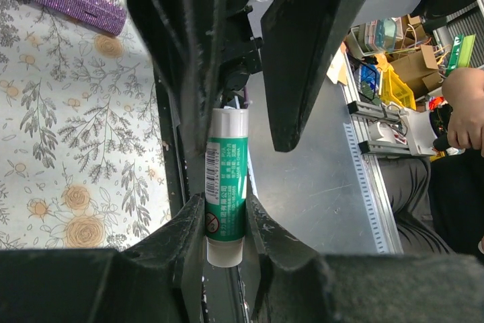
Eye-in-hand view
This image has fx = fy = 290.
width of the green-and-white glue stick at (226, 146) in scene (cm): 2
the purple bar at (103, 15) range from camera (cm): 39
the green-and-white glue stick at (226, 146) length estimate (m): 0.07
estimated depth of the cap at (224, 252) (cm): 13
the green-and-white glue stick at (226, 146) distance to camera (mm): 125
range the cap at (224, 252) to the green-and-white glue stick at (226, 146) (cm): 5
